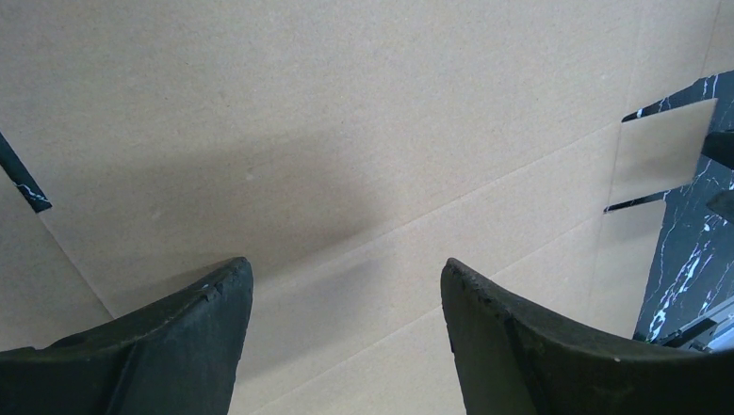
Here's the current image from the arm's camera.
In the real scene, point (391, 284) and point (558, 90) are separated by 11.9 centimeters, point to point.
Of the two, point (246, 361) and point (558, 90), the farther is point (558, 90).
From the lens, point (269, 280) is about 15.5 centimeters away.
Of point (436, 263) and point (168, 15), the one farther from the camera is point (436, 263).
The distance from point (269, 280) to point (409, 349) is 9.8 centimeters.
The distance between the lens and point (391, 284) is 18.9 centimeters.
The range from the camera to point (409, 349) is 21.5 centimeters.
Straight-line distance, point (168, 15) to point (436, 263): 14.8 centimeters.
